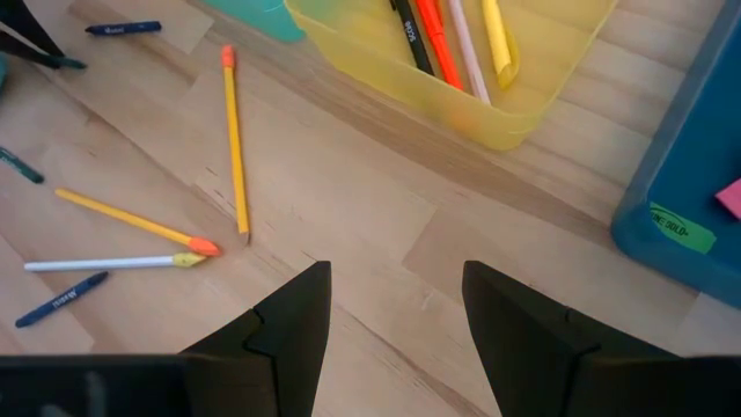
[request] From the viewpoint of someone facing the lens, which side is the pink eraser located at (730, 196) on when compared to the white pencil located at (183, 260), right or left?
[reply] left
[request] Between the pen located at (94, 282) and the pink eraser located at (730, 196), which has the larger pixel column number, counting from the image's left edge: the pink eraser located at (730, 196) or the pen located at (94, 282)?
[reply] the pink eraser
[request] If the gripper closed right now aiming at the white pencil located at (183, 260), on which side of the white pencil located at (183, 260), from the camera's view, would the gripper close, right or left?
[reply] right
[request] Suppose the image is mirrored across its horizontal midline. Is the pen located at (94, 282) then right or left of centre?
[reply] left
